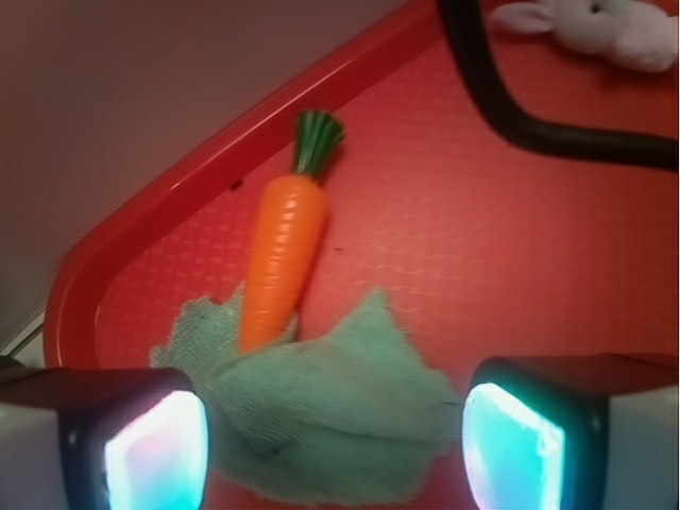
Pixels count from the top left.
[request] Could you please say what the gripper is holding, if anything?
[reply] The gripper doesn't appear to be holding anything, as its fingers are apart.
[request] How far into the scene is the surface at 247,460, counting from the camera? Roughly is fine.
[reply] 5 in.
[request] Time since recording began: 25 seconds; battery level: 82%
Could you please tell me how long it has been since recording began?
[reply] 25 seconds
[request] How much deeper does the surface at 109,321 sit in the image than the surface at 618,172? Roughly is fine.
[reply] 1 in.
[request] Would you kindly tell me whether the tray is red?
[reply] Yes, the tray is red.
[request] What's the depth to the surface at 183,155? Roughly is fine.
[reply] 7 in.
[request] How far back from the lens is the orange plastic carrot at pixel 283,255? Roughly is fine.
[reply] 5 in.
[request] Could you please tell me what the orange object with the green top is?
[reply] A toy carrot
